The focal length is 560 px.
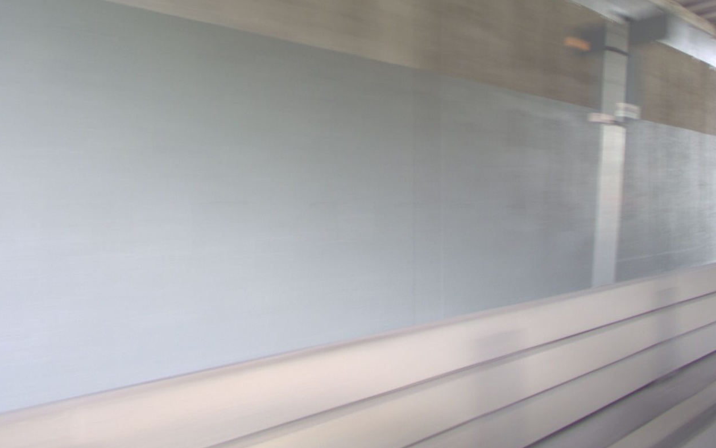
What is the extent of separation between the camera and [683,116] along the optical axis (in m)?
9.96

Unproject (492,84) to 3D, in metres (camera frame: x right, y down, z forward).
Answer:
(1.60, -1.56, 6.42)

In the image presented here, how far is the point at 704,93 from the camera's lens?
10512 millimetres

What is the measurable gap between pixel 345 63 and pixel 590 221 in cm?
457

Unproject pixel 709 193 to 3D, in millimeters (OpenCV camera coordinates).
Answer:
(7019, -566, 10777)

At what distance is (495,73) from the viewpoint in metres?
6.47

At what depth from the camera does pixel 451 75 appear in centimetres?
598

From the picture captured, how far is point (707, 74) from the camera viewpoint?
10.6 metres

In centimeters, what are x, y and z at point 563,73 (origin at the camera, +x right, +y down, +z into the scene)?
(282, -195, 739)

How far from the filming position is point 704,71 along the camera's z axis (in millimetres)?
10478

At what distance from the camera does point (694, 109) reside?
1022 centimetres

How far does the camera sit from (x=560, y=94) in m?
7.34

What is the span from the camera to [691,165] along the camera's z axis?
10.2m
